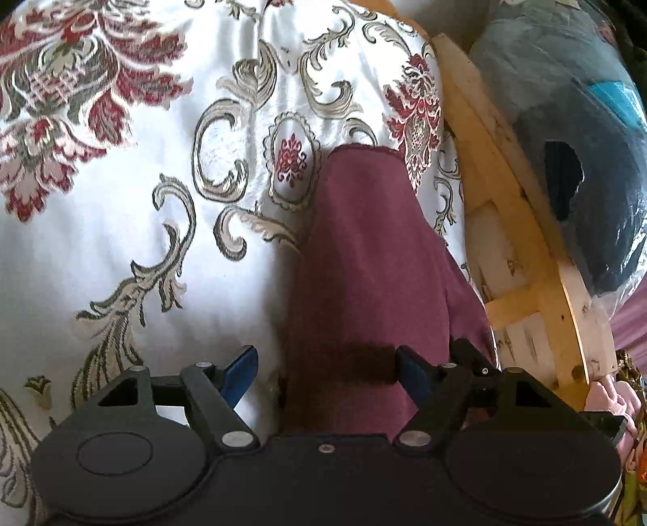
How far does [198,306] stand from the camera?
0.513 feet

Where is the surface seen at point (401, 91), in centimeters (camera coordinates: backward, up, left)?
(-30.2, 22.5, -8.9)

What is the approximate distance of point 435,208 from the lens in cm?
41.0

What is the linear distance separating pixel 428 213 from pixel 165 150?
1.116 feet

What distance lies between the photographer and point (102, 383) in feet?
0.33

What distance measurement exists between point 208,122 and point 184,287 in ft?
0.35

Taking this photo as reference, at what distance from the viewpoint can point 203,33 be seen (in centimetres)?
15.6

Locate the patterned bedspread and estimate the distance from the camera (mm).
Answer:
[121,263], 128 mm

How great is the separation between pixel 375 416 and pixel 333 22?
0.39m

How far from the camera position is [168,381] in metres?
0.09

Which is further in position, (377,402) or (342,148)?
(342,148)

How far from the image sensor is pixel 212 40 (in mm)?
162

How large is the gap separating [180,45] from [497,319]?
20.36 inches

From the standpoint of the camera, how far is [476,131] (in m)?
0.42

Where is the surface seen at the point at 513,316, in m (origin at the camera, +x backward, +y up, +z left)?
(-0.417, -0.053, -0.295)

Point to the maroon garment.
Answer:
(364, 263)

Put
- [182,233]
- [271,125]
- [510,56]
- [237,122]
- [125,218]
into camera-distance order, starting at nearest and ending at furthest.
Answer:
[125,218]
[182,233]
[237,122]
[271,125]
[510,56]

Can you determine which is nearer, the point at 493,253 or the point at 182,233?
the point at 182,233

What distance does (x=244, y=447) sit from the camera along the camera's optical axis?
5.9 centimetres
